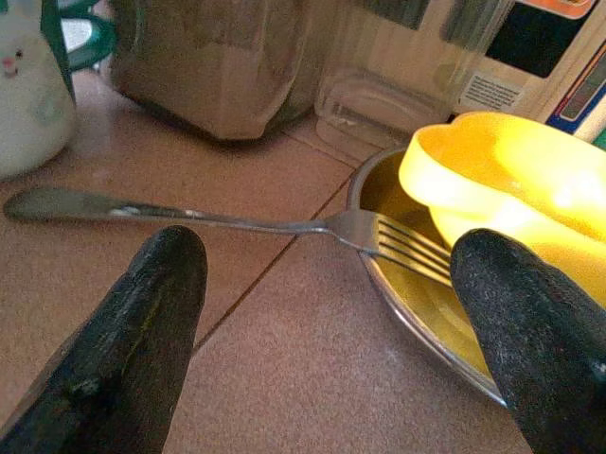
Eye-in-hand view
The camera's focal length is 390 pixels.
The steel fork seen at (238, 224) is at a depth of 17.7 cm.
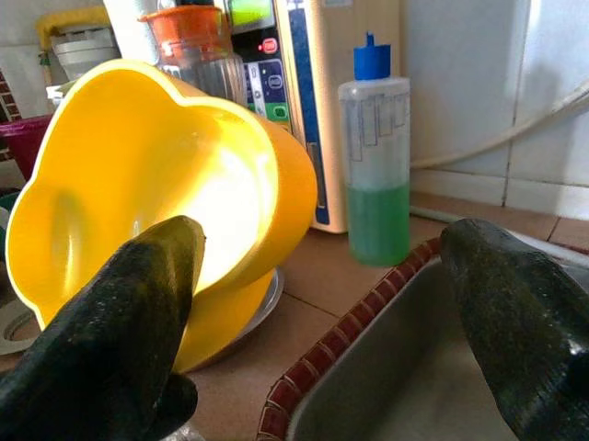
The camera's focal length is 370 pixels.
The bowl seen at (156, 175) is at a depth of 16.4 cm.
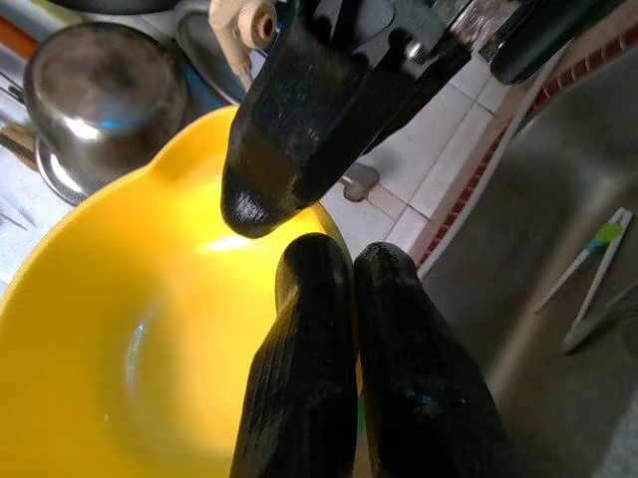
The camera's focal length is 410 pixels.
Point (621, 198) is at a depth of 44.5 cm.
